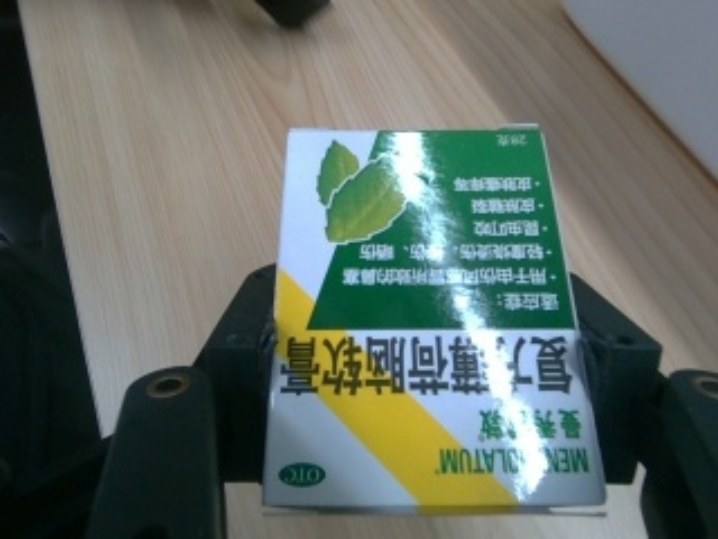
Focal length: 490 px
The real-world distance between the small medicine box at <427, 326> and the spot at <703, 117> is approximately 178 mm.
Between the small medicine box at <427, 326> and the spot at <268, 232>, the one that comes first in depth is the small medicine box at <427, 326>.
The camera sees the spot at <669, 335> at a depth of 165 mm.
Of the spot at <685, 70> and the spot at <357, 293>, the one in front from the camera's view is the spot at <357, 293>.
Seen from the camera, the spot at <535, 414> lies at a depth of 68 mm.
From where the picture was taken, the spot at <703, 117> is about 184 mm away.
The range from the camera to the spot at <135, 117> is 203 mm.
